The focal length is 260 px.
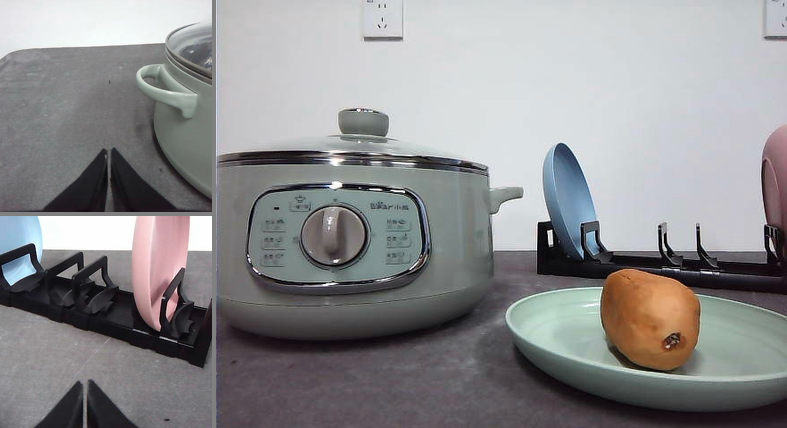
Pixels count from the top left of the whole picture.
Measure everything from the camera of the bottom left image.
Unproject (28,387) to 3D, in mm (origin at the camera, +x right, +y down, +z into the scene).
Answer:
(-85, 72, 277)

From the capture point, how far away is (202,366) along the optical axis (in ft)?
1.040

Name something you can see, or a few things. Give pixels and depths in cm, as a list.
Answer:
- pink plate [161, 255]: 38.2 cm
- black dish rack [90, 308]: 38.1 cm

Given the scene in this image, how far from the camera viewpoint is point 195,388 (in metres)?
0.288

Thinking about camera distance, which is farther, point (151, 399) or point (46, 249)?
point (46, 249)

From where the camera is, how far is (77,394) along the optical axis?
0.108 metres

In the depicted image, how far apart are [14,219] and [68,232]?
222mm

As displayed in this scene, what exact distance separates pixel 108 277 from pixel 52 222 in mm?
326

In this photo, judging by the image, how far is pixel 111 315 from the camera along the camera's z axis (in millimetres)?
406

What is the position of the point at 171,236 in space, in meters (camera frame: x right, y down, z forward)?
(0.094, -0.124, 0.386)

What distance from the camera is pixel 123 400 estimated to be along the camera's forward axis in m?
0.267

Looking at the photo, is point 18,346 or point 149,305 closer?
point 149,305

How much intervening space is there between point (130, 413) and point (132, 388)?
0.034m

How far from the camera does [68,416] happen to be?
3.45 inches

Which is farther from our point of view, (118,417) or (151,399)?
(151,399)

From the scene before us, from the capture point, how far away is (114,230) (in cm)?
68.2

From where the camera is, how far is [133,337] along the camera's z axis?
1.129ft

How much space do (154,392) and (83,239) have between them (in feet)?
1.714
